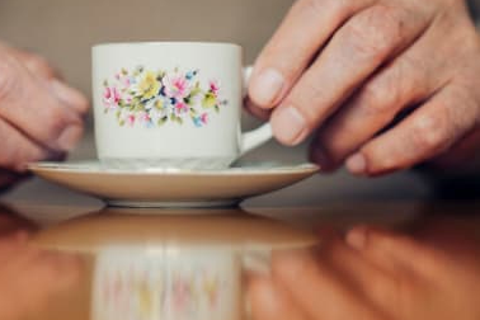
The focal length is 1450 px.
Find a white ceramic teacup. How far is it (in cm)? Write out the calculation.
Position in the image: (170, 106)
Edges: (93, 97), (269, 125)
Size in the image = √((269 − 93)² + (125 − 97)²) = 178 px
Real size ≈ 8.3 cm
Distance = focal length × real size / size in the image = 1450 × 8.3 / 178 = 67.6 cm
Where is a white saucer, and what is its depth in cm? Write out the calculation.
Position in the image: (173, 182)
Edges: (28, 166), (315, 172)
Size in the image = √((315 − 28)² + (172 − 166)²) = 287 px
Real size ≈ 12.3 cm
Distance = focal length × real size / size in the image = 1450 × 12.3 / 287 = 62.1 cm
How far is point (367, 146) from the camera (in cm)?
72.5
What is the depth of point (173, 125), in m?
0.669
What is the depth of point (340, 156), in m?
0.736
